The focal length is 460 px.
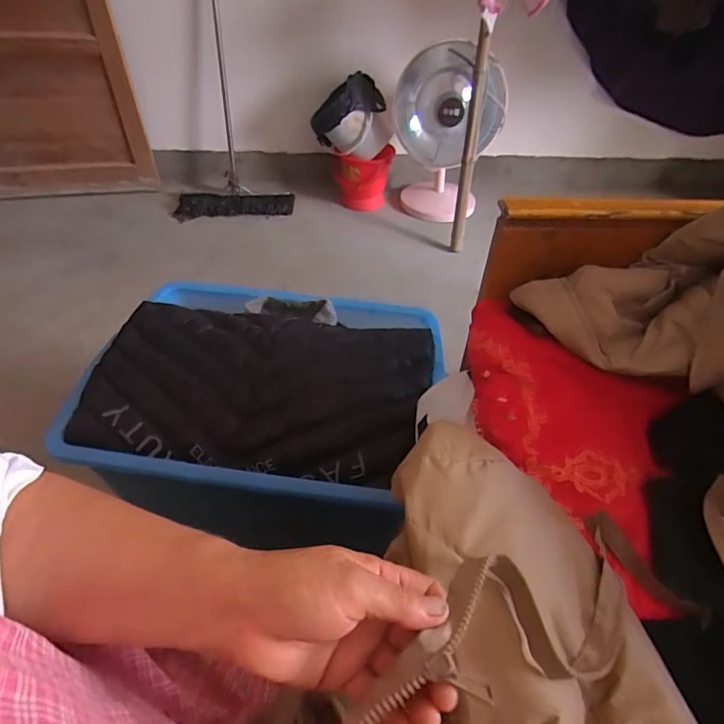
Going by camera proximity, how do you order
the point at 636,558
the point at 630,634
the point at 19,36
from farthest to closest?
1. the point at 19,36
2. the point at 636,558
3. the point at 630,634

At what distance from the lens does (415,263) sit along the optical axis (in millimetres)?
1751

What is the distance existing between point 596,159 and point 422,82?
37.62 inches

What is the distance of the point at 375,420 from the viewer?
750mm

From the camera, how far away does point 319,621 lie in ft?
0.748

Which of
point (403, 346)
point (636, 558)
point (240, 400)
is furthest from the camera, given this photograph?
point (403, 346)

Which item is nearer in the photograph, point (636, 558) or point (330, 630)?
point (330, 630)

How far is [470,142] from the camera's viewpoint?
163.5 centimetres

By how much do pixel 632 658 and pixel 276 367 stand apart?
59.5 cm

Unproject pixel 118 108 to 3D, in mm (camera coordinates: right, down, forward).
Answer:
(-951, -993, 1794)

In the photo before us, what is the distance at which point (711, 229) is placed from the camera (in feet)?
1.646

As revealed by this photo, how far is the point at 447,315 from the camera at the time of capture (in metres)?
1.673

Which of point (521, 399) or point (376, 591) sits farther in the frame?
point (521, 399)

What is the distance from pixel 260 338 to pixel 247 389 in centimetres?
10.8

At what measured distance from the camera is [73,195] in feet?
6.369

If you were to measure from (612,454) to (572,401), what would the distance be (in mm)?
65

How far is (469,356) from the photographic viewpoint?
563mm

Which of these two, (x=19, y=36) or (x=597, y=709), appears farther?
(x=19, y=36)

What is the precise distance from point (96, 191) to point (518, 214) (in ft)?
6.587

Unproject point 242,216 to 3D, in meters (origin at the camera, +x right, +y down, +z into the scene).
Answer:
(-0.504, -0.613, 1.930)

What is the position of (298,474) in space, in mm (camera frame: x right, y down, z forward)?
(-94, 166, 676)

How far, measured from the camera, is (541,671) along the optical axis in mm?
270

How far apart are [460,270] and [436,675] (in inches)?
60.90
